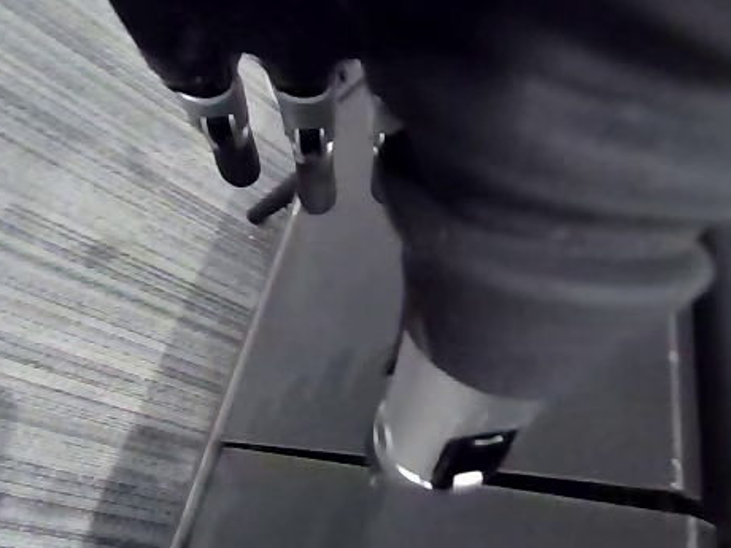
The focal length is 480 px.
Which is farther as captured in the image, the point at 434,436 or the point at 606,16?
the point at 434,436

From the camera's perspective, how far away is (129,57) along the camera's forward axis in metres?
0.603

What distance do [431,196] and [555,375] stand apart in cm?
4.0

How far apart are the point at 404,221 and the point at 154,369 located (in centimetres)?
58.2

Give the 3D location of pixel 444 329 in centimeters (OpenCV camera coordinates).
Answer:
(1.4, 1.0, 8.5)

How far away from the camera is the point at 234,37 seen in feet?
0.293

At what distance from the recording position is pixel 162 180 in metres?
0.615

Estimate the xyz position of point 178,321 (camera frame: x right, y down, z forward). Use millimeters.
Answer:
(-232, 59, 607)

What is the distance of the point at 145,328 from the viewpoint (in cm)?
58.2

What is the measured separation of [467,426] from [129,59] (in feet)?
2.192

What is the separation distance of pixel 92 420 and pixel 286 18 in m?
0.577

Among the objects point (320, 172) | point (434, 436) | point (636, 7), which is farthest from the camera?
point (320, 172)

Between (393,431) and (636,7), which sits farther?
(393,431)

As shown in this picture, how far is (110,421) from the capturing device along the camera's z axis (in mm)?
550

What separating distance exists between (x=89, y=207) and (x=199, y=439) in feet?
1.003

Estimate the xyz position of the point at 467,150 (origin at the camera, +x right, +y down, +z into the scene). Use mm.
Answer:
(14, -16, 63)

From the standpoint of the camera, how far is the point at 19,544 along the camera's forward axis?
19.42 inches

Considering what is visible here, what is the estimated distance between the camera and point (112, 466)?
1.796 feet

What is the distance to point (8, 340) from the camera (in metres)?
0.500

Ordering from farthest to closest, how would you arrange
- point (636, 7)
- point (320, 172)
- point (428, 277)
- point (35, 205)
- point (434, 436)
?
point (35, 205) → point (320, 172) → point (434, 436) → point (428, 277) → point (636, 7)

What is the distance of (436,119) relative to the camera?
0.063m
